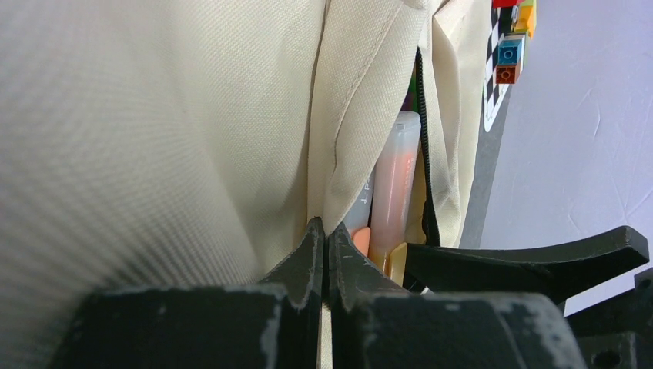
[request] what depth is pixel 294,259 at
[reply] 9.7 centimetres
[request] Distance of pixel 71,293 relative to pixel 542,113?
[reply] 83.6 centimetres
[request] Estimate depth: pixel 482,266.
[reply] 17.5 centimetres
